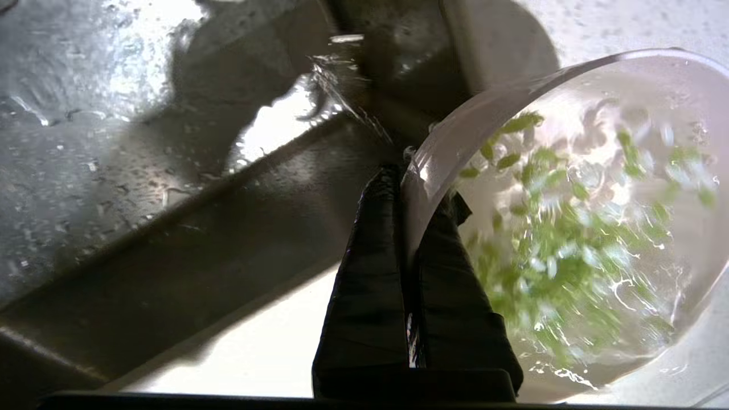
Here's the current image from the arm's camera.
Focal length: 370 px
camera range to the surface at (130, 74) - 33 cm.
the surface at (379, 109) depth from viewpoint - 36 cm.
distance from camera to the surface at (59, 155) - 34 cm.
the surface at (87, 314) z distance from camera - 41 cm.
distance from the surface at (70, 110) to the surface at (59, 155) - 5 cm.
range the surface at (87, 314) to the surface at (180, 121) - 25 cm.
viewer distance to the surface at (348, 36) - 35 cm.
